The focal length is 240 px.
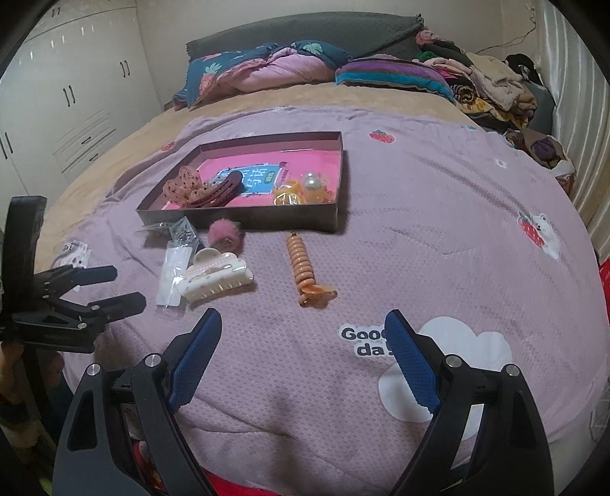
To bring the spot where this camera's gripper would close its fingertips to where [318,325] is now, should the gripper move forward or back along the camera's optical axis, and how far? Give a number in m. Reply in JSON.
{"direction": "forward", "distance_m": 0.062}

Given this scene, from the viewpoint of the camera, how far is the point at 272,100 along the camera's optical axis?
838 mm

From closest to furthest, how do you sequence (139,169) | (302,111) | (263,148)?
1. (263,148)
2. (139,169)
3. (302,111)

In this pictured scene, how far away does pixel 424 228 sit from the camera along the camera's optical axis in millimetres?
246

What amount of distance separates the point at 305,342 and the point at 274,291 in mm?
59

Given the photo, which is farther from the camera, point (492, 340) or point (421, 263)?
point (421, 263)

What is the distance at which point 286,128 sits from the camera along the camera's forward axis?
1.684ft

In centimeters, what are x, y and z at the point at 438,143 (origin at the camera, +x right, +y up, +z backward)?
(29.0, 22.9, -40.2)

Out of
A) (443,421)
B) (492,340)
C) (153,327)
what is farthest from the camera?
(153,327)

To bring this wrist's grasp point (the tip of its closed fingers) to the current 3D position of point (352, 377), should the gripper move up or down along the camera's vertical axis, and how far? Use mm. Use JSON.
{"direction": "down", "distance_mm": 60}

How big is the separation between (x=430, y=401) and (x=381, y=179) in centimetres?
31.3

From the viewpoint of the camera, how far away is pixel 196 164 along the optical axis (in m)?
0.434

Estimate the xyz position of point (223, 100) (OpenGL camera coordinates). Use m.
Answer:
(-0.460, 0.861, -1.091)

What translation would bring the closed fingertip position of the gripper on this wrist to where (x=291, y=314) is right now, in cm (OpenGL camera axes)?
(-1.2, -1.9, -7.2)

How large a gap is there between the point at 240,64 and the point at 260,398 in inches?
56.57

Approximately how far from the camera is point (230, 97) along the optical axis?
110.8 centimetres

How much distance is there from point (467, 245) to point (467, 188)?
133 mm

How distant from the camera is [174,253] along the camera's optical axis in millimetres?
243

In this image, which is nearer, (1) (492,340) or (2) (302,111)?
(1) (492,340)

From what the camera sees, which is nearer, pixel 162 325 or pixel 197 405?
pixel 197 405

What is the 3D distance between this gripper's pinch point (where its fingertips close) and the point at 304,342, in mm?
65

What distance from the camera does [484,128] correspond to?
1.045 metres

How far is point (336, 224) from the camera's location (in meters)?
0.260

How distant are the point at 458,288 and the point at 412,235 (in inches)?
3.12

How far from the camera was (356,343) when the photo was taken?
17.5cm

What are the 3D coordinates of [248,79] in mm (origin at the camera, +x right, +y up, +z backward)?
(-310, 962, -1035)

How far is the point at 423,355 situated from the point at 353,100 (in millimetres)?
885
